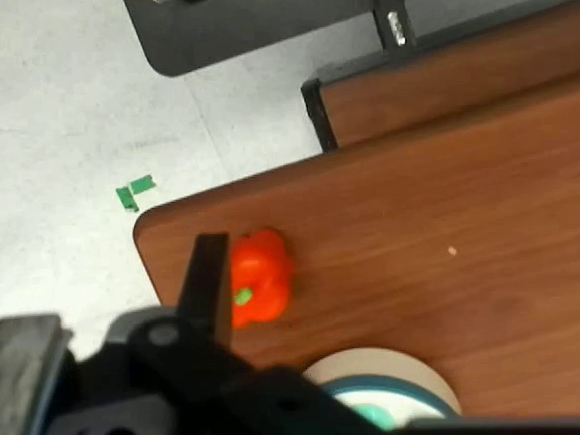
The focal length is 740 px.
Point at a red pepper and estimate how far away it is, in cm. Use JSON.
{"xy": [259, 256], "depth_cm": 42.2}
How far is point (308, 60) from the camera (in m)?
1.180
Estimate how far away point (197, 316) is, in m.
0.123
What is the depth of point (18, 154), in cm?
127.9
